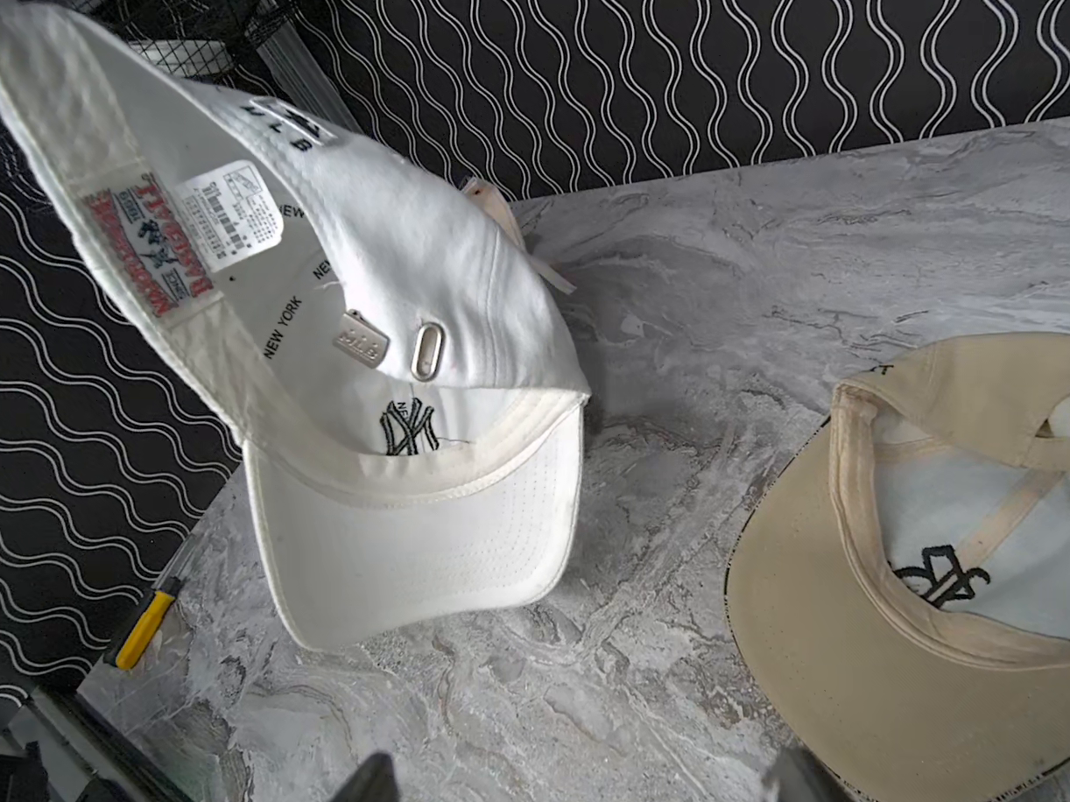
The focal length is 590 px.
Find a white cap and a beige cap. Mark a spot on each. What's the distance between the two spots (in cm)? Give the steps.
White cap: pixel (352, 314), depth ≈ 26.5 cm
Beige cap: pixel (995, 552), depth ≈ 33.6 cm
Gap in the image plane ≈ 35.7 cm
Depth gap = 33.6 - 26.5 = 7.1 cm
Straight-line distance = √(gap in the image plane² + depth gap²) = √(35.7² + 7.1²) = 36.4 cm
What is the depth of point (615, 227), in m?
0.678
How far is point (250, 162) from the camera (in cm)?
23.4
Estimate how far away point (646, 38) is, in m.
0.606
